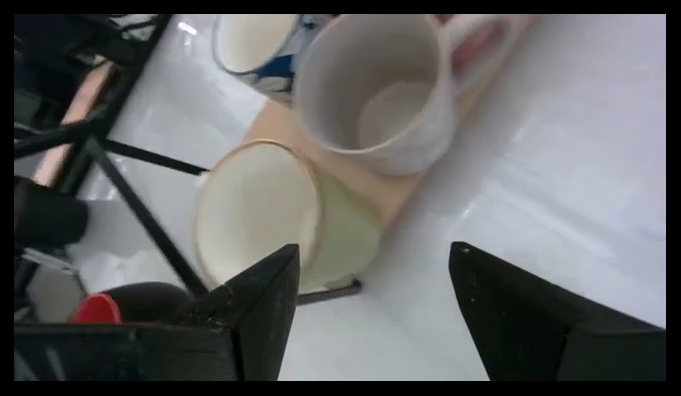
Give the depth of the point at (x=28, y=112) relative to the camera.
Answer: Around 87.5 in.
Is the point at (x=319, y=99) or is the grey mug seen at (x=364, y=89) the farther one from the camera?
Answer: The grey mug seen at (x=364, y=89).
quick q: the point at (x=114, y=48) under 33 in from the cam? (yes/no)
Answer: Yes.
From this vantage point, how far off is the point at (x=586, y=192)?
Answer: Around 9.9 in.
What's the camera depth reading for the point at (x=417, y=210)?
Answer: Around 12.2 in.
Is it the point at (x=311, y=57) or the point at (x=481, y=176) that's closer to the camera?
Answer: The point at (x=311, y=57).
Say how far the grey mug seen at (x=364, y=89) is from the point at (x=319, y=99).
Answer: Around 2.3 in.
